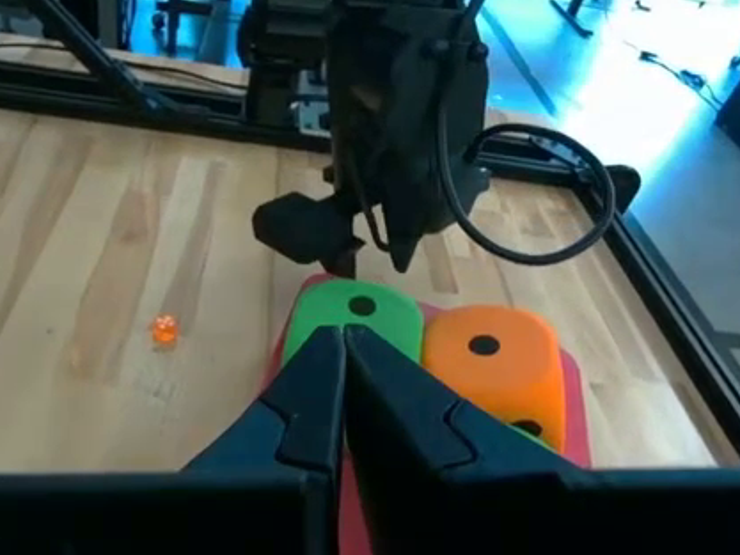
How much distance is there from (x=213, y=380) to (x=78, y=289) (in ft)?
0.426

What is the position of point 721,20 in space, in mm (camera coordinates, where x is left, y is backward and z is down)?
(-2334, -4111, -1728)

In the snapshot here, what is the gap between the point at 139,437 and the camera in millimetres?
344

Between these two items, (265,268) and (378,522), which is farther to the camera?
(265,268)

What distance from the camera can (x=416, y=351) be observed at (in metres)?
0.334

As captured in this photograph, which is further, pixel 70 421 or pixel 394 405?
pixel 70 421

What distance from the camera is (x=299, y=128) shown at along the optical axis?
0.630 m

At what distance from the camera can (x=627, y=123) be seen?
3.192 meters

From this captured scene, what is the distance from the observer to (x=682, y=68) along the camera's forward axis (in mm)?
3928

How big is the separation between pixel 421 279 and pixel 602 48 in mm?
4202

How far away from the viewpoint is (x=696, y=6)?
4255mm

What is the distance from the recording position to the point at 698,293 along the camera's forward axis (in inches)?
85.25

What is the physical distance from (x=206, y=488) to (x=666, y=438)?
487 millimetres

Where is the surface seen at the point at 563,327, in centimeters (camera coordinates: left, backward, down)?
(-16.3, -52.0, 4.2)

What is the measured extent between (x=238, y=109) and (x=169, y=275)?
0.888 ft

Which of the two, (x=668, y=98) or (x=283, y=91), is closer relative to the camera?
(x=283, y=91)

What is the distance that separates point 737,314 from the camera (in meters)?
2.118

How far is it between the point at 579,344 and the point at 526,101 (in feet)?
9.305

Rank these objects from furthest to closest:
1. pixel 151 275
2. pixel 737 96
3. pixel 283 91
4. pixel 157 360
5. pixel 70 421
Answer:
pixel 737 96 > pixel 283 91 > pixel 151 275 > pixel 157 360 > pixel 70 421

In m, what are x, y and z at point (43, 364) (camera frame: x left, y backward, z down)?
(0.216, -0.361, 0.058)

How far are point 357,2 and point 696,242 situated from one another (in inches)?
97.08

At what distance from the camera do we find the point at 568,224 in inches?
25.49

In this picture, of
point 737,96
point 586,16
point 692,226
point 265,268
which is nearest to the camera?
point 265,268
